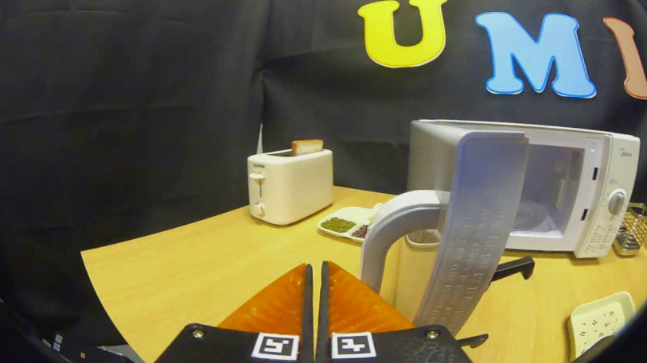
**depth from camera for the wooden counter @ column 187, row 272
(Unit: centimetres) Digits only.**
35.8

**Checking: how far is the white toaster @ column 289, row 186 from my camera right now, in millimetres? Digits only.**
541

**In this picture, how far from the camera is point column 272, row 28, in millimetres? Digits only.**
913

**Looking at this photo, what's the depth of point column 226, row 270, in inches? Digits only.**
14.8

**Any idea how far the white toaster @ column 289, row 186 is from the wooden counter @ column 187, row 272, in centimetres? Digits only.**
28.4

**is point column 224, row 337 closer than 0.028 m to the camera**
No

